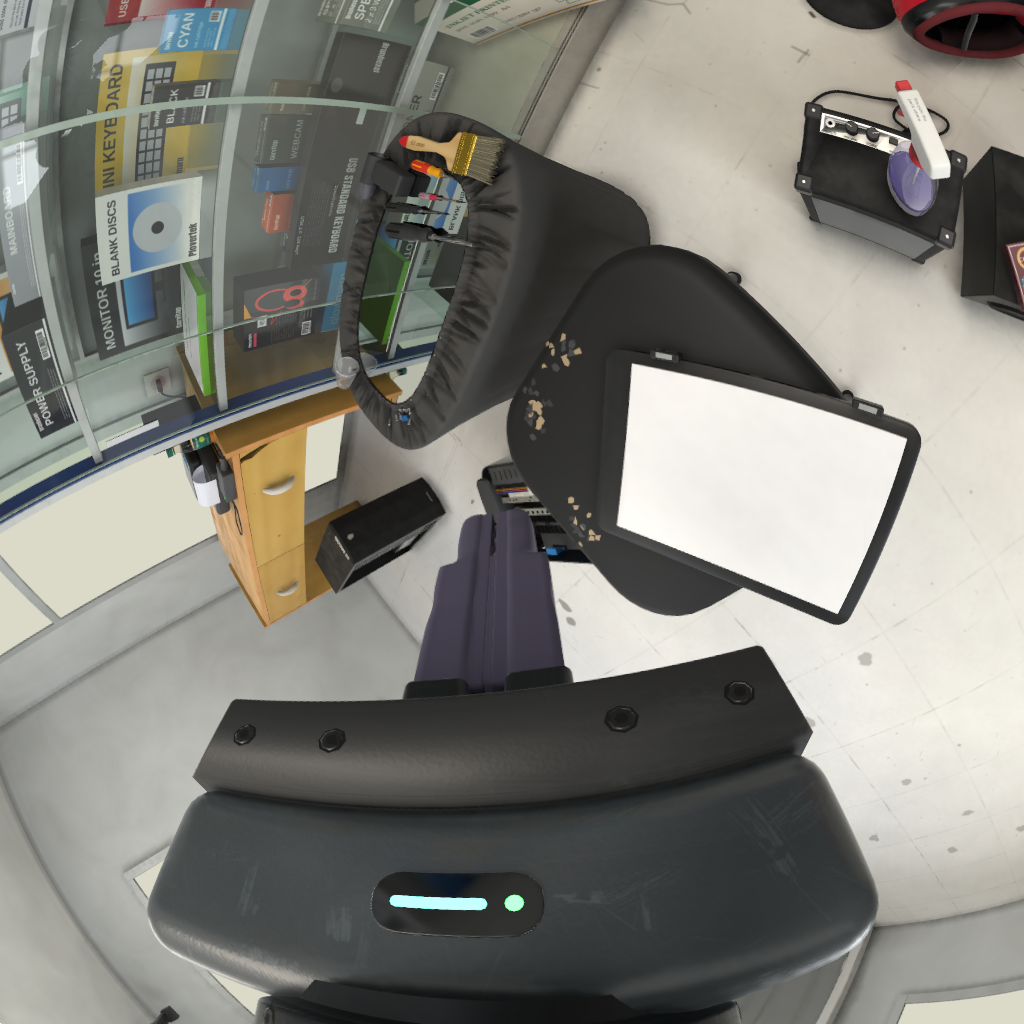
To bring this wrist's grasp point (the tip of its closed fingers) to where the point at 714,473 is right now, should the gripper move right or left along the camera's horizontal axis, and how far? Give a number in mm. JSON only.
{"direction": "right", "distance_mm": 218}

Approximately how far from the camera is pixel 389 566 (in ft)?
7.32

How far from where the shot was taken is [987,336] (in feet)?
1.34

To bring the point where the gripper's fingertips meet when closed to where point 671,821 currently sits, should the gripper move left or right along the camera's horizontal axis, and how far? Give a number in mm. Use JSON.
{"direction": "right", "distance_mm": 21}

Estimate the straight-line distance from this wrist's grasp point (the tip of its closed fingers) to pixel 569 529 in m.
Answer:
0.49

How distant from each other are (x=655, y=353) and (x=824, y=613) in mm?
341

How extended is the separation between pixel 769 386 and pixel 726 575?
0.23m

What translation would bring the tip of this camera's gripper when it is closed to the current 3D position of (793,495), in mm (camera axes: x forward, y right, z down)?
(235, 285, -29)

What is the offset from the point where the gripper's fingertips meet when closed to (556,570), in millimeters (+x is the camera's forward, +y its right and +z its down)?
(1241, 143, 171)

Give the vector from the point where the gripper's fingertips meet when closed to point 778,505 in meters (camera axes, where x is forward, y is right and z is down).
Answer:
(0.251, 0.276, -0.019)

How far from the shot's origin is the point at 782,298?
66.3 cm

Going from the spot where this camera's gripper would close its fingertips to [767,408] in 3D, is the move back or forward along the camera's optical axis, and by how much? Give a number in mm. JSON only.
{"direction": "forward", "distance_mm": 221}

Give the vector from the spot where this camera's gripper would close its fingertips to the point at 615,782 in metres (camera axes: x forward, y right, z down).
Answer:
(-0.106, 0.016, 0.021)

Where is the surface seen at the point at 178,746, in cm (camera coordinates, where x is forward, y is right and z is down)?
(154.1, -161.9, 113.8)

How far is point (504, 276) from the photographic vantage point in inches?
20.08

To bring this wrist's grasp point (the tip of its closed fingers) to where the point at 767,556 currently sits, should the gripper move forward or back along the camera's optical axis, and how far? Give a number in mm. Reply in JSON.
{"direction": "forward", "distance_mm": 280}

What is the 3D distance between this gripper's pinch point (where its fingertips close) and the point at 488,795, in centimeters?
10.7

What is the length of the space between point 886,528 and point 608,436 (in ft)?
1.08

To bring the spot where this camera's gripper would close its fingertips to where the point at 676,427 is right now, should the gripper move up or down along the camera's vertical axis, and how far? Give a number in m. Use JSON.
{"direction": "up", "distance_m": 0.102}

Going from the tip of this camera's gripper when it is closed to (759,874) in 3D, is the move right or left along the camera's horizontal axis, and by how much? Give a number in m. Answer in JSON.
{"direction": "right", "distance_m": 0.029}
